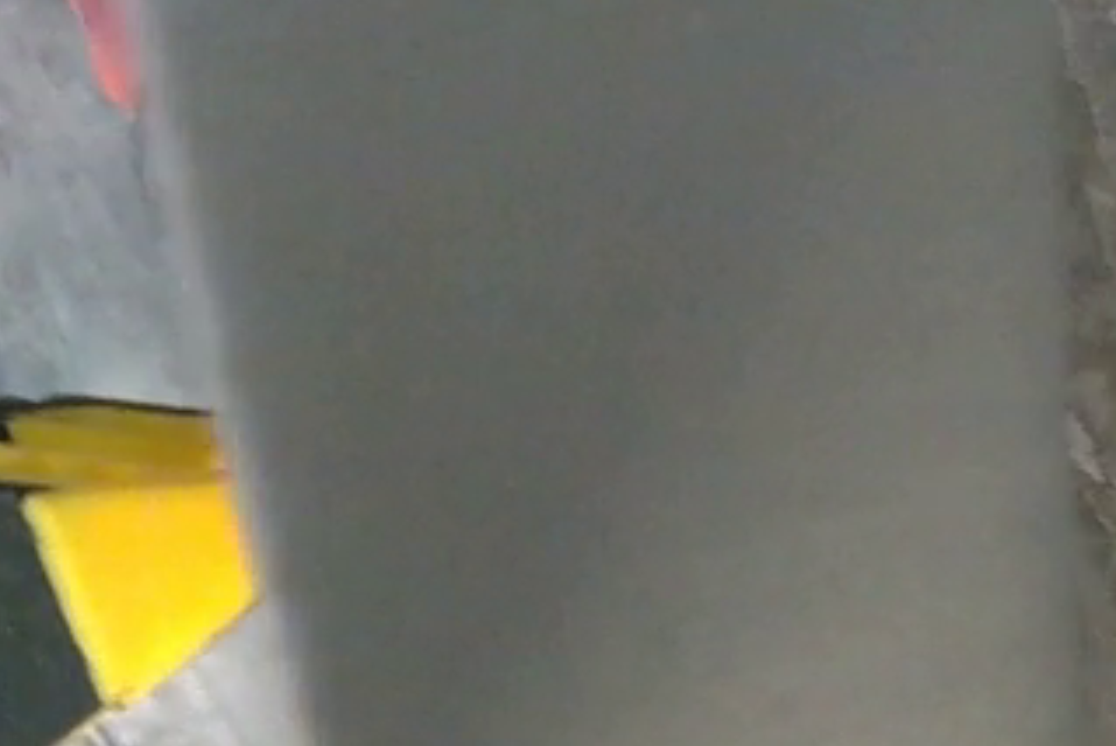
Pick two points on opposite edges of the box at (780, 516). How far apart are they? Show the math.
Real size ≈ 3.6 cm
Edge pixels: (265, 560), (1074, 491)
Apparent size = sqrt((1074 - 265)^2 + (560 - 491)^2) = 812 px
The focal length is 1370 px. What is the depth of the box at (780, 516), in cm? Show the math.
Depth = focal length * real size / apparent size = 1370 * 3.6 / 812 = 6.1 cm
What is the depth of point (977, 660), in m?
0.064
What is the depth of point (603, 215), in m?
0.056
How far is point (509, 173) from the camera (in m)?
0.055
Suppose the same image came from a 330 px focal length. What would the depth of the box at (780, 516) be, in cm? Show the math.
Depth = focal length * real size / apparent size = 330 * 3.6 / 812 = 1.5 cm
